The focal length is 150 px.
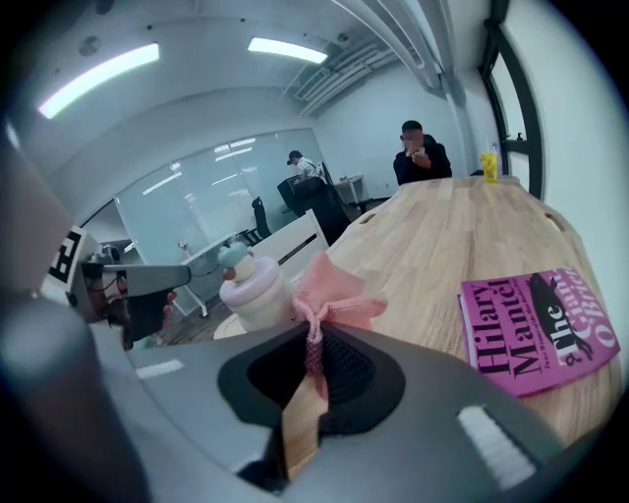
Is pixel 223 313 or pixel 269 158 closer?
pixel 223 313

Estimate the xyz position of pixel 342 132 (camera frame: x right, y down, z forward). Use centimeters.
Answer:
(61.5, -277.3, 296.9)

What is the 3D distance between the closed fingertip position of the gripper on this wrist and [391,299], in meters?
0.193

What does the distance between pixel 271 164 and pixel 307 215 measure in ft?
9.254

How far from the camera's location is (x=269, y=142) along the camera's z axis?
8.852 feet

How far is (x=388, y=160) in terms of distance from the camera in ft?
8.817

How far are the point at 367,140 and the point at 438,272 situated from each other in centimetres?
358.1

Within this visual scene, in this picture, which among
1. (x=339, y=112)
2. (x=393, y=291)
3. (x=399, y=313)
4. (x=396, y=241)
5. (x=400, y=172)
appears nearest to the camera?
(x=399, y=313)

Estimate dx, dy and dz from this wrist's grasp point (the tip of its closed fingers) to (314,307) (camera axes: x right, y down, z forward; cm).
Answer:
(0.5, -0.7, 0.6)

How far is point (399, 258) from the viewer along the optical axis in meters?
0.319

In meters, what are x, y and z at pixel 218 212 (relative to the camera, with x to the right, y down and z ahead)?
(-1.716, -0.629, 2.287)

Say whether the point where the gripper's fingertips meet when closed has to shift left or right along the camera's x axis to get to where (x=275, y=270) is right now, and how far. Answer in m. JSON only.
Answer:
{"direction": "left", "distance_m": 0.032}

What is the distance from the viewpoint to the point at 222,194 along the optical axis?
2293 millimetres

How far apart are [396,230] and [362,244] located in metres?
0.123

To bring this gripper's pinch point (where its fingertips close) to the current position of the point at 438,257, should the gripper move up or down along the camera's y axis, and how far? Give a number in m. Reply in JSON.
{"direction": "up", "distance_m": 0.033}

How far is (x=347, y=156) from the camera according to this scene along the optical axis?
10.721ft

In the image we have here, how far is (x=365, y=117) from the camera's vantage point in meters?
2.438

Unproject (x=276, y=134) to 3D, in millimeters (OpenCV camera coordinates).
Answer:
(-888, -2550, 2759)

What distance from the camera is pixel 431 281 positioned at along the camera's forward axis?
226 mm

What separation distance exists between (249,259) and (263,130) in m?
3.644

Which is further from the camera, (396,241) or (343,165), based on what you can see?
(343,165)

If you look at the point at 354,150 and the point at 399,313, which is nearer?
the point at 399,313

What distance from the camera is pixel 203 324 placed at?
1603 millimetres

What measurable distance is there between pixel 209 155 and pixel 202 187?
1.973 ft

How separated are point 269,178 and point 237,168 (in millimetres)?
674

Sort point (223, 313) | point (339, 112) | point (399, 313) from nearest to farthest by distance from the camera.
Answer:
point (399, 313) < point (223, 313) < point (339, 112)

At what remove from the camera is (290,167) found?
3074mm
